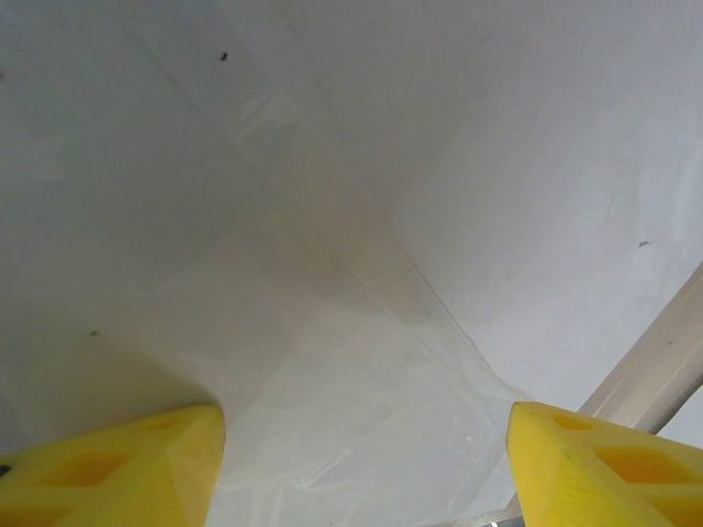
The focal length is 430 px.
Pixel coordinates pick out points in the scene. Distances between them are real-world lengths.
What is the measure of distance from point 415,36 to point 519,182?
0.04m

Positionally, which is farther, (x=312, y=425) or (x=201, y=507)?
(x=312, y=425)

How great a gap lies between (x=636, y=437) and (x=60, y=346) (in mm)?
98

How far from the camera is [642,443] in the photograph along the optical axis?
7.0 cm

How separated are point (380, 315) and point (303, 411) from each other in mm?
30

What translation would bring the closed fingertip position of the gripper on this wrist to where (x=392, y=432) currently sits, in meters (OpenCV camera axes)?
(0.009, 0.012, 0.027)

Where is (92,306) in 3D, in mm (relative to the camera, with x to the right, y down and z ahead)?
(-43, 7, 70)

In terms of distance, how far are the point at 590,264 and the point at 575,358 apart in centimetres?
3.9

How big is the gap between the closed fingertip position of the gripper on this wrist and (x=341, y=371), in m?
0.01

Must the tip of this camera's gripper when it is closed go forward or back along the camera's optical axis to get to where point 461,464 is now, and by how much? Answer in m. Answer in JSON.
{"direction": "forward", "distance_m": 0.052}

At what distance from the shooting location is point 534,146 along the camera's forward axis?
8.7 cm

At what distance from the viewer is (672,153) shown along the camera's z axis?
10.4 centimetres

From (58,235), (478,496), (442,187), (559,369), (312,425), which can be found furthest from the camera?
(478,496)

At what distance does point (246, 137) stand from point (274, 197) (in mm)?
11

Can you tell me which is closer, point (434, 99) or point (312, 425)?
point (434, 99)

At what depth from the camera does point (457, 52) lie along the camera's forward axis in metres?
0.07

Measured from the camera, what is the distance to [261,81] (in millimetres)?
62

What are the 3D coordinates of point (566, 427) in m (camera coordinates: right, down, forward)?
(0.038, 0.029, 0.077)

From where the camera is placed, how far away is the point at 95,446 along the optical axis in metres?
0.07

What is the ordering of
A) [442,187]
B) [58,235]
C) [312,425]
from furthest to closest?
[312,425] > [442,187] > [58,235]

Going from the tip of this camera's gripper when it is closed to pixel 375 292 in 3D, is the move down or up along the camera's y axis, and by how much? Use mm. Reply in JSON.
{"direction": "up", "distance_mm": 29}

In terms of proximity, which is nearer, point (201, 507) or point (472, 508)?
point (201, 507)

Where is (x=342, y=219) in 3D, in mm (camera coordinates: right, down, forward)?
(-3, -8, 79)

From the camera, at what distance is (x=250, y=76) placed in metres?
0.06

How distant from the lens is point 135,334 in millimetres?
75

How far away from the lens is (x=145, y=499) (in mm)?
63

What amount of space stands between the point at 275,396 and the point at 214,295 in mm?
31
